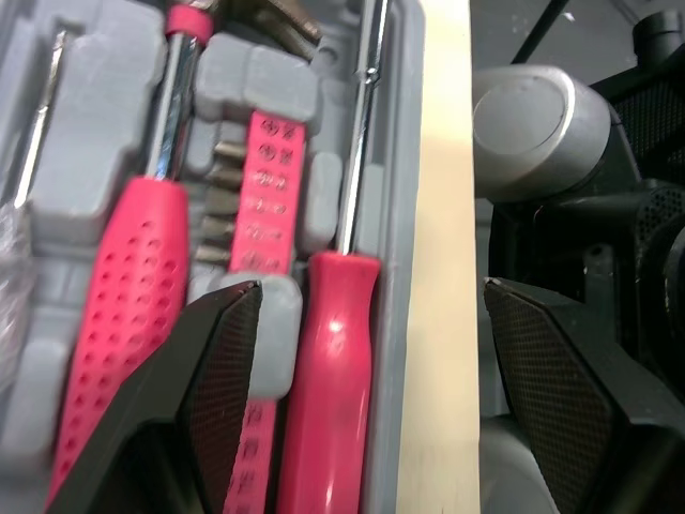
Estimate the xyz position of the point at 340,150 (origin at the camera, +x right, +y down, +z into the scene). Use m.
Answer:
(0.000, -0.032, 0.128)

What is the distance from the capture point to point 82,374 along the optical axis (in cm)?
9.4

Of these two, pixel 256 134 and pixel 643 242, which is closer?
pixel 256 134

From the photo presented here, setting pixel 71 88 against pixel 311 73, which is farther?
pixel 311 73

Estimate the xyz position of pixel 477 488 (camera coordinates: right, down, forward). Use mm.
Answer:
(43, 71, 128)

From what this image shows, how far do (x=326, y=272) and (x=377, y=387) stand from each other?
3.4 centimetres

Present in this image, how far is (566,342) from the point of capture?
0.228 ft

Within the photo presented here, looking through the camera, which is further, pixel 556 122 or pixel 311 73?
pixel 556 122

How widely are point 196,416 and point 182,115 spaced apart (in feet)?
0.27

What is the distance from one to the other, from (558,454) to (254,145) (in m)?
0.10

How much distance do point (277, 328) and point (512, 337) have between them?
0.06 metres

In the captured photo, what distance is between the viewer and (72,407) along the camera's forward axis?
93mm

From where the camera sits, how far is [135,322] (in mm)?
100

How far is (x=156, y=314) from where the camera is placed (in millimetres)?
101

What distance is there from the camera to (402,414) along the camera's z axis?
0.12 metres

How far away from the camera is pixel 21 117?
0.10 m

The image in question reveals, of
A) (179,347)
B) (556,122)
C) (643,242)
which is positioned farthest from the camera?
(556,122)

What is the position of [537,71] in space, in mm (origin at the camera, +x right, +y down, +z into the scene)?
(122, -114, 254)

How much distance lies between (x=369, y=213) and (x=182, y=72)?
0.210 ft

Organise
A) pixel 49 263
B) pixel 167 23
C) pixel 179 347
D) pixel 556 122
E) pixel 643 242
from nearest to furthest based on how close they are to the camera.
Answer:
pixel 179 347 < pixel 49 263 < pixel 167 23 < pixel 643 242 < pixel 556 122

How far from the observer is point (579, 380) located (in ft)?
0.21

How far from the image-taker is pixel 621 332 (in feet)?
0.63

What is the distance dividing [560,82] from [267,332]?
237 mm
